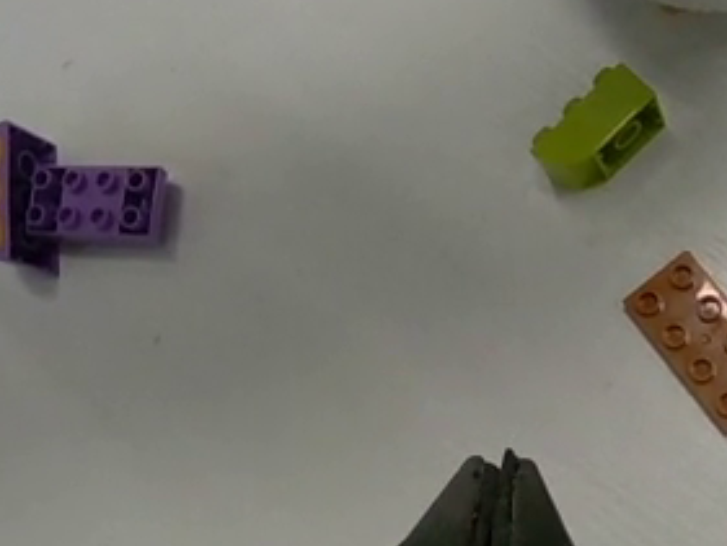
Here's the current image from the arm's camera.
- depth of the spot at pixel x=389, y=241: 428 millimetres
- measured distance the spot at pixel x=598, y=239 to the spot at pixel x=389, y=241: 88 millimetres
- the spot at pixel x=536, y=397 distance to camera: 387 millimetres
